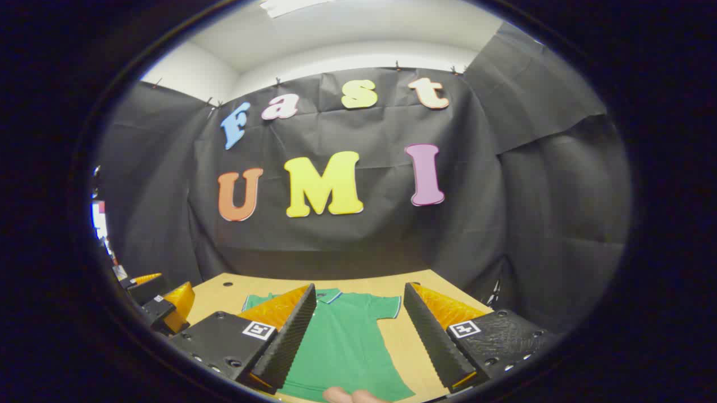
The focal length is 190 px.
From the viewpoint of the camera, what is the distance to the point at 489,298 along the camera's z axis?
67.8 centimetres

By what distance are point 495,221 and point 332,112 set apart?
1039mm

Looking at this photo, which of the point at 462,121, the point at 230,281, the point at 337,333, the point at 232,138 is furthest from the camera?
the point at 232,138

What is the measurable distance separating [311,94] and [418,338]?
4.331 ft

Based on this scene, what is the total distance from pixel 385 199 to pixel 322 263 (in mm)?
428

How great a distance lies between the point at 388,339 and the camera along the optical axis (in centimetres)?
33.8

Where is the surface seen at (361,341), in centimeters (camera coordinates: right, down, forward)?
(0.5, 40.7, 33.2)

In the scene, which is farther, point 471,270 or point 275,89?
point 275,89

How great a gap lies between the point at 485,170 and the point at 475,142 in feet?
0.57

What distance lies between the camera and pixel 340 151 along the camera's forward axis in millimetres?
804

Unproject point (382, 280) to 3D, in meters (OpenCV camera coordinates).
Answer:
(0.107, 0.399, 0.733)

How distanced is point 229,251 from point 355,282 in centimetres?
68.9

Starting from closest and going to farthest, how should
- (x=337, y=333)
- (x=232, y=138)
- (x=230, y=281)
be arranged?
(x=337, y=333) → (x=230, y=281) → (x=232, y=138)

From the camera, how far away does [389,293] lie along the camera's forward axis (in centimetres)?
61.2

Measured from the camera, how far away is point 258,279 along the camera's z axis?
716mm

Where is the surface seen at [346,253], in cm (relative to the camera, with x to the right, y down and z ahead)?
(-5.1, 25.6, 75.9)

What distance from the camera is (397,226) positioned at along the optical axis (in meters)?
0.75

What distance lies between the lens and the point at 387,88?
858 millimetres

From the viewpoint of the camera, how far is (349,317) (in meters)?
0.45

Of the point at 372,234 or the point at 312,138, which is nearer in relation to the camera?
the point at 372,234

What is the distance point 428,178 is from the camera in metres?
0.73

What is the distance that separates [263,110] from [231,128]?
0.821 feet
